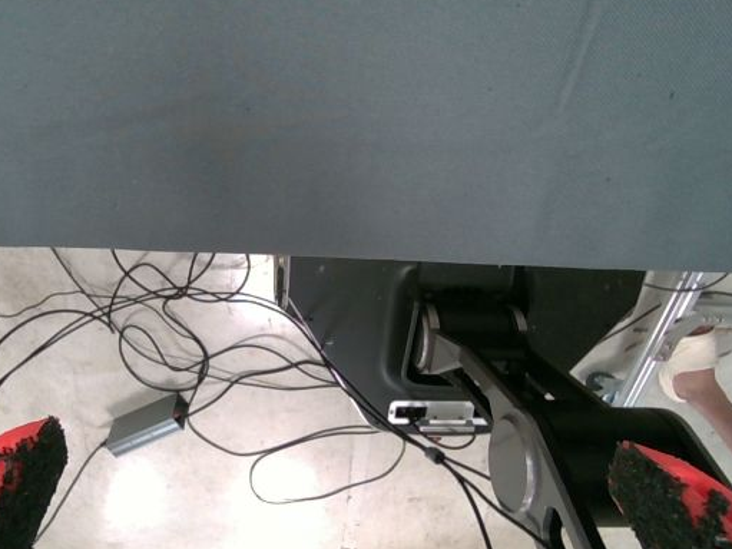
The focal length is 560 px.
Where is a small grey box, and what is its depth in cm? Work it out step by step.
Location: (156, 419)
Endpoints: (106, 441), (186, 407)
Size in the image = sqrt((186 - 106)**2 + (441 - 407)**2) = 87 px
Physical size ~ 21.8 cm
Depth = focal length * physical size / size in the image = 560 * 21.8 / 87 = 140.3 cm
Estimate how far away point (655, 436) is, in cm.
55.0
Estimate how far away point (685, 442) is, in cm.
53.8
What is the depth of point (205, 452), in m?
1.576
